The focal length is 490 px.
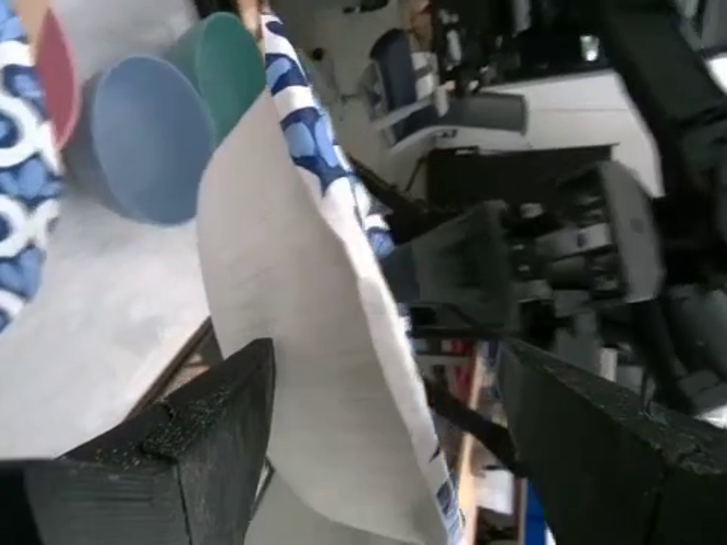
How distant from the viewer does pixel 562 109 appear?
4229 mm

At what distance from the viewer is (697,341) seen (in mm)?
271

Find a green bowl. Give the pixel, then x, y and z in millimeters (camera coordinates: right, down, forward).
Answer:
(229, 56), at (-157, -253, 568)

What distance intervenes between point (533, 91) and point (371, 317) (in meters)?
4.690

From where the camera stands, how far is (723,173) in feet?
0.917

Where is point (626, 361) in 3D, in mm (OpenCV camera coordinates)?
(148, 50, 282)

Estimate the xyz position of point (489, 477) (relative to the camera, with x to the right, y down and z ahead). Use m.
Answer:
(0.739, 1.206, 2.891)

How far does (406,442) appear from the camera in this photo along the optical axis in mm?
105

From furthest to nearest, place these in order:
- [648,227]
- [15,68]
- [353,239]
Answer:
[648,227], [15,68], [353,239]

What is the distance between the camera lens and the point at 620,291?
201 mm

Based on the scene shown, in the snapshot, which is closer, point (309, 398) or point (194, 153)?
point (309, 398)

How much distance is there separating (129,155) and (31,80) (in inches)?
11.73

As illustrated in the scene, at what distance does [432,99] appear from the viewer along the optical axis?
2.271m

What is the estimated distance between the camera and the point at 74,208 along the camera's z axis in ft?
1.398

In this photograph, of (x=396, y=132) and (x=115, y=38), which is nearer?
(x=115, y=38)

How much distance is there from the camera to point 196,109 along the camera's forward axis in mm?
478

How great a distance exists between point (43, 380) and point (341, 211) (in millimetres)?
410

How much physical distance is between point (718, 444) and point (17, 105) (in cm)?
22.1
